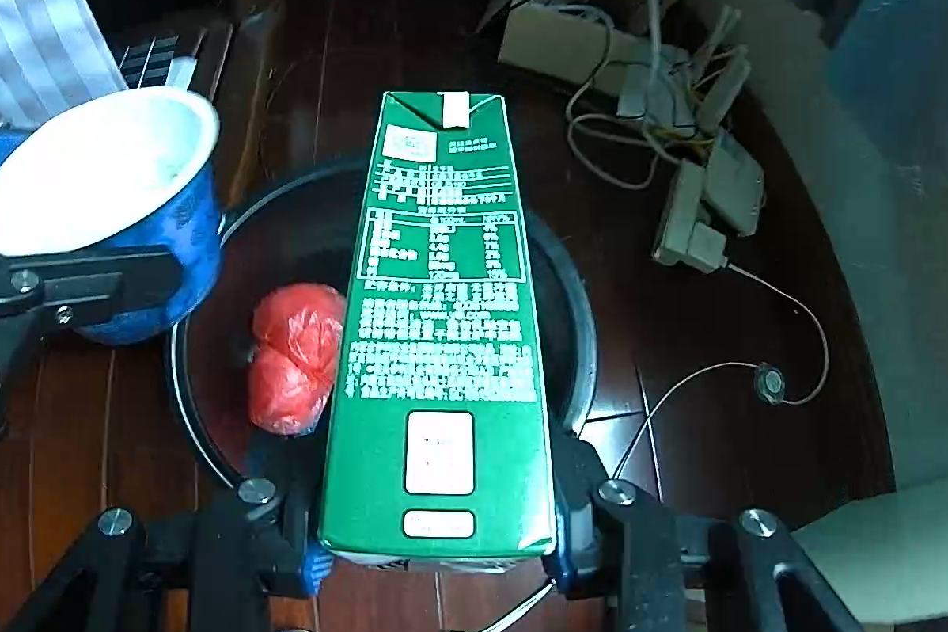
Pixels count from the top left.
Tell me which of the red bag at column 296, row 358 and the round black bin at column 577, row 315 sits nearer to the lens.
round black bin
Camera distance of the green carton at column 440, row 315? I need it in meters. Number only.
0.093
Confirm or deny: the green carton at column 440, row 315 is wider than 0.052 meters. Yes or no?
no
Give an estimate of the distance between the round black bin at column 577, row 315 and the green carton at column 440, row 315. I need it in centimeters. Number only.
19.1
